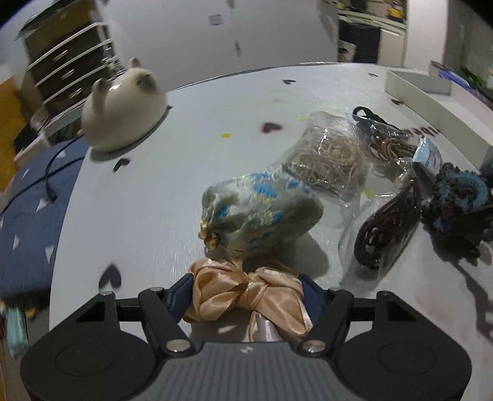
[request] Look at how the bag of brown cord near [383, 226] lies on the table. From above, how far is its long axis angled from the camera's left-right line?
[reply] about 40°
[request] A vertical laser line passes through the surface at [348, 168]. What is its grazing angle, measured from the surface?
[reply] about 56°
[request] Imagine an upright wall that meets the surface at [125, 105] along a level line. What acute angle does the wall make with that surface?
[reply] about 17°
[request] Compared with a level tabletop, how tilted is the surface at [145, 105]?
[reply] about 84°
